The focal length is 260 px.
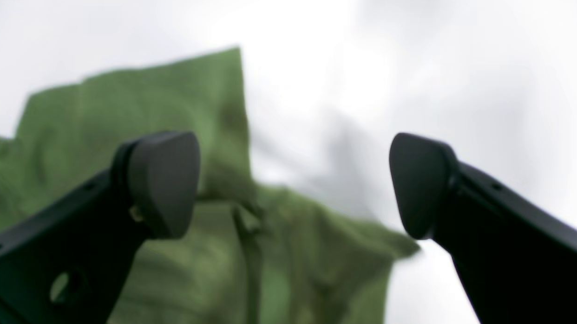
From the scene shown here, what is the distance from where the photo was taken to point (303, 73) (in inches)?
6.13

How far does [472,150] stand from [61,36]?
29.0cm

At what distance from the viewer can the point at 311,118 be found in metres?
0.153

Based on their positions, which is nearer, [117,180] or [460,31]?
[117,180]

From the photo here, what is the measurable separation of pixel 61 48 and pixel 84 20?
1.07 inches

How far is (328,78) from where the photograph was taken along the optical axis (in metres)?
0.153

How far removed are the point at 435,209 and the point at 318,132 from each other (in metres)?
0.091

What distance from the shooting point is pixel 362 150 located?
0.147 meters

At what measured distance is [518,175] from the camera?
0.131 metres

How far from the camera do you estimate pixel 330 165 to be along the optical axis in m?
0.150

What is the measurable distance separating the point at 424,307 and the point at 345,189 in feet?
0.251

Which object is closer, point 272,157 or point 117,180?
point 117,180

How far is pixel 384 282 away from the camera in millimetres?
138

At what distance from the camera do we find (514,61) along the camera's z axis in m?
0.135

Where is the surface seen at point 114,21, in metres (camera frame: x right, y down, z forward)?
(-0.125, -0.101, 0.183)

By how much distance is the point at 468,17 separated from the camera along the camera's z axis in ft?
0.461

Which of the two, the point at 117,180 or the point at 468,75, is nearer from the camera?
the point at 117,180

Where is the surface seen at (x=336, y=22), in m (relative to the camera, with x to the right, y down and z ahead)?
(0.029, -0.084, 0.154)

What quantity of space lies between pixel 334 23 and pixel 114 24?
0.156 metres

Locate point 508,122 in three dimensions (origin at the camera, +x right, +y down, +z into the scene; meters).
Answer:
(0.118, -0.021, 0.134)

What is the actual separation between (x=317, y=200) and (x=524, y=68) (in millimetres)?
133
